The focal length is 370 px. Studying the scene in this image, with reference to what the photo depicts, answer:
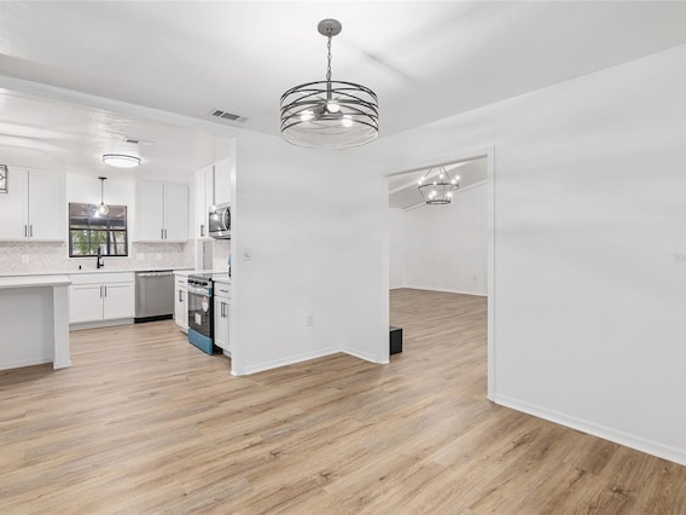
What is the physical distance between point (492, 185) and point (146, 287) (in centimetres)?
563

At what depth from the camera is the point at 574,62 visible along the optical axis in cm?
252

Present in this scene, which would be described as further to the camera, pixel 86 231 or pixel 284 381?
pixel 86 231

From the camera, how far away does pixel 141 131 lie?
388 cm

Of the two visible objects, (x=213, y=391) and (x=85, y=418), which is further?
(x=213, y=391)

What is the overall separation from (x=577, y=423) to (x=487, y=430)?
668 millimetres

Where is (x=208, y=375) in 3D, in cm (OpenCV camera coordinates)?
(-139, 121, 376)

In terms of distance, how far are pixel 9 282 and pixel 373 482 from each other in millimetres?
4119

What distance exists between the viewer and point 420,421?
9.23 feet

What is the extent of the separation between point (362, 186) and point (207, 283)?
2.27m

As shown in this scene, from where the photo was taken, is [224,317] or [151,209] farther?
[151,209]

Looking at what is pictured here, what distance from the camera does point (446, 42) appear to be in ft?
7.40

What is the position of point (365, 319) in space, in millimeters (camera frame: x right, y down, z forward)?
(254, 725, 4320)

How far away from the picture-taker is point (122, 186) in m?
6.50

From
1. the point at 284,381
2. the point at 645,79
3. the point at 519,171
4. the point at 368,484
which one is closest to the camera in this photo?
the point at 368,484

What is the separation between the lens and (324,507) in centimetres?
187

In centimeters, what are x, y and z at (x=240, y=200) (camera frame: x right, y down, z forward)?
(-106, -59, 379)

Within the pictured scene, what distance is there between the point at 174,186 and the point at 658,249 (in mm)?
6801

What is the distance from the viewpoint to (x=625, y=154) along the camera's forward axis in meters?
2.52

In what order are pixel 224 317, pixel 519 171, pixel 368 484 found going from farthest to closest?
pixel 224 317 → pixel 519 171 → pixel 368 484

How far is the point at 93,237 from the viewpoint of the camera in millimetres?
6339

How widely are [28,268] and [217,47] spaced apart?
18.7 ft

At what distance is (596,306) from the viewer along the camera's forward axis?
8.70ft
